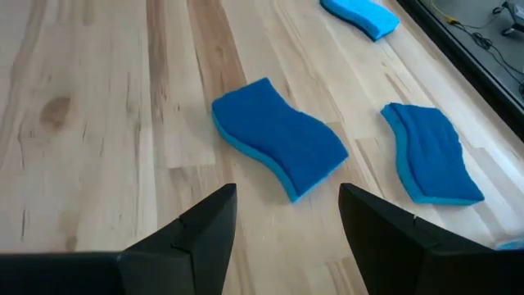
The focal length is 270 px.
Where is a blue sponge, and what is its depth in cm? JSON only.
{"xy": [281, 136], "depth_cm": 21.1}
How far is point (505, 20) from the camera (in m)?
3.009
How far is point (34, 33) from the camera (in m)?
0.230
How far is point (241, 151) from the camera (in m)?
0.210
